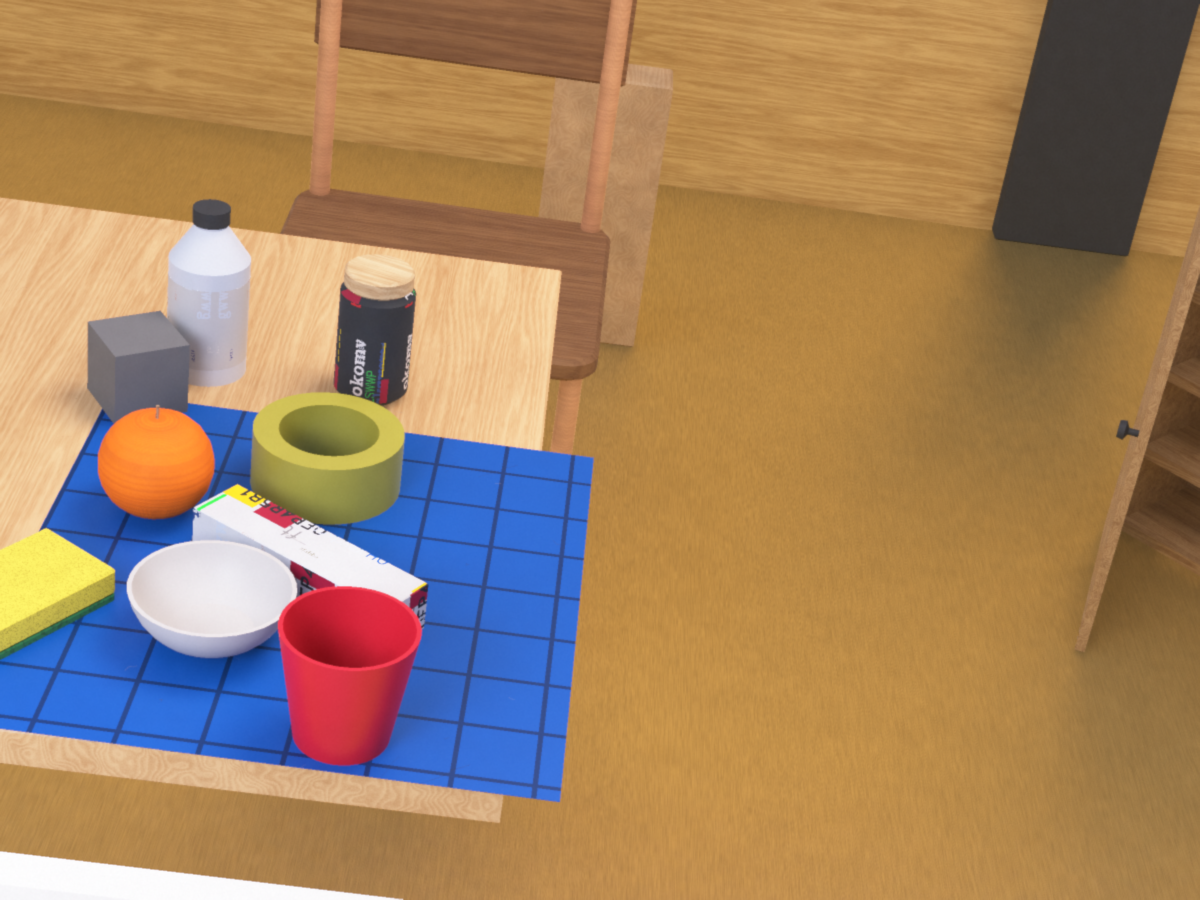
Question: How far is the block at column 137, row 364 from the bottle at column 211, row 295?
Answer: I'd say 0.09 meters.

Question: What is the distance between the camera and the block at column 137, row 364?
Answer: Its depth is about 1.62 meters.

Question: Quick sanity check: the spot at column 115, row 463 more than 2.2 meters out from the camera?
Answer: Nope.

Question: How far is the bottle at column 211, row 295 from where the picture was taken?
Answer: About 1.67 meters.

